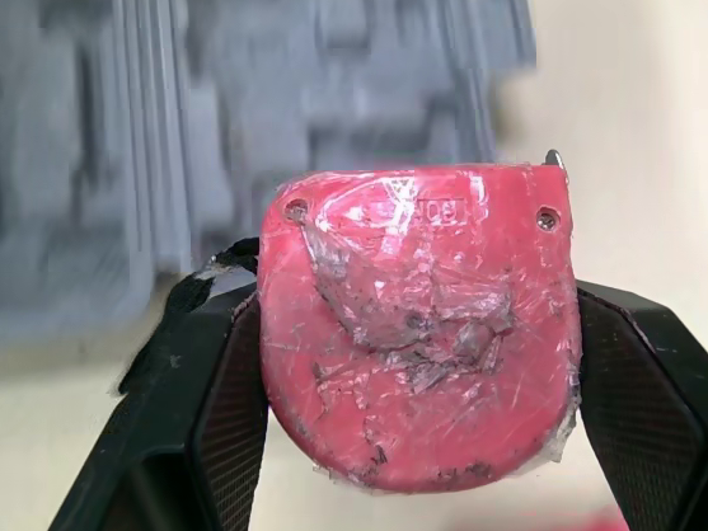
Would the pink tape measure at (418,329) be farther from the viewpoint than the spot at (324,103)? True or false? false
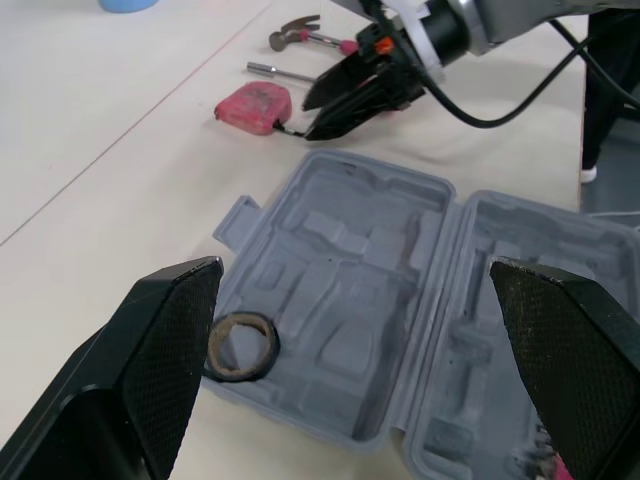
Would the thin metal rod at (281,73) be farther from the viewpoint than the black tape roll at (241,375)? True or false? true
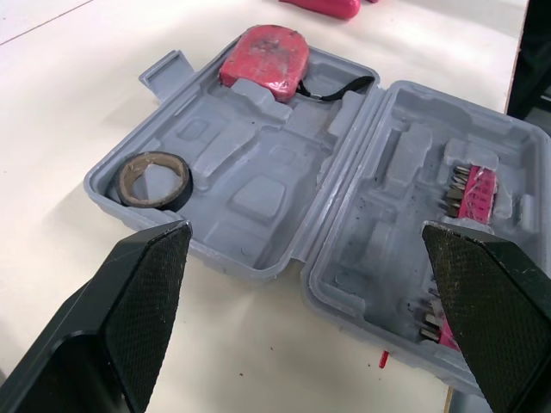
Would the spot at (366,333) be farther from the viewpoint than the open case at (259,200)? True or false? false
